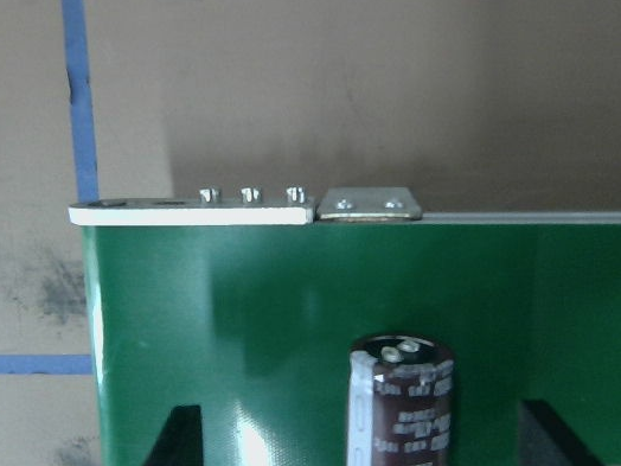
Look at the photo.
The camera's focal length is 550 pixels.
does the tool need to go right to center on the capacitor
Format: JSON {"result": true}
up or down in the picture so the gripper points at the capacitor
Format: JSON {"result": "up"}
